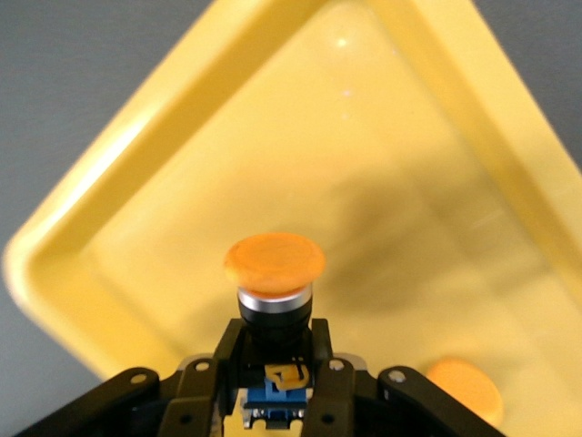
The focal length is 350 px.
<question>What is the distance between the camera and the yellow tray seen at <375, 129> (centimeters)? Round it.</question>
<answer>Roughly 16 cm.</answer>
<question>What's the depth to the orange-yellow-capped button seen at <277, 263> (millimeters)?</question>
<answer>The depth is 125 mm.</answer>
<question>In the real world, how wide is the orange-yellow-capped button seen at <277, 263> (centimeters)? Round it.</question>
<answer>roughly 4 cm</answer>
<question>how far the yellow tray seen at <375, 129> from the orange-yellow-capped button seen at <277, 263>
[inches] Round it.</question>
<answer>approx 3 in</answer>
